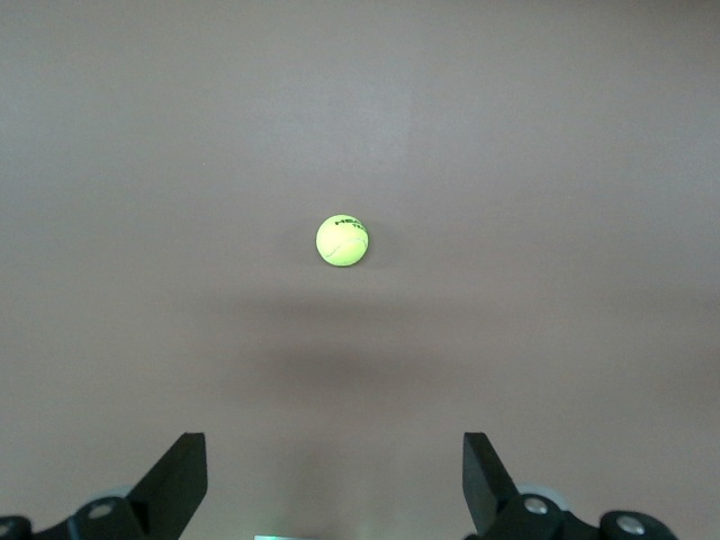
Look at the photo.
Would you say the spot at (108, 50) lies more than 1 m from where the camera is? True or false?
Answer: false
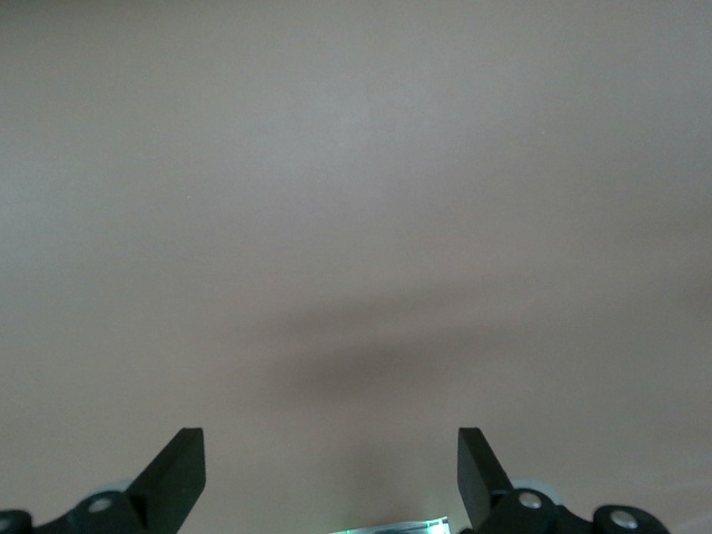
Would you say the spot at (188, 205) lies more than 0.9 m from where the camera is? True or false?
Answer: false
